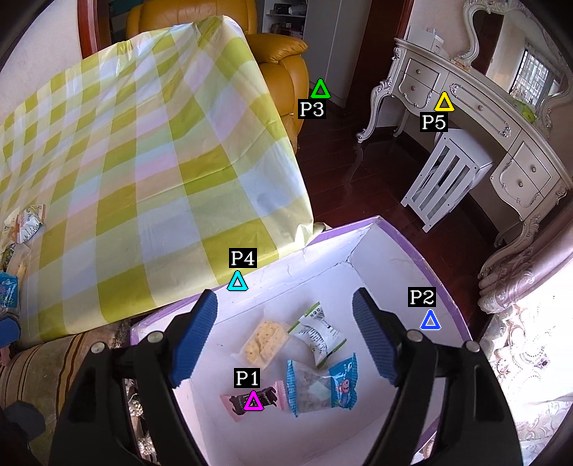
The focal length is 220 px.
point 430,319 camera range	22.6 centimeters
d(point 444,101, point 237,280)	130.5 centimeters
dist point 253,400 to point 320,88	222.7 centimeters
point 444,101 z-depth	78.3 centimeters
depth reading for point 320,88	173.0 centimeters
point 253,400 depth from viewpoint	21.1 centimeters
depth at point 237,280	20.1 centimeters
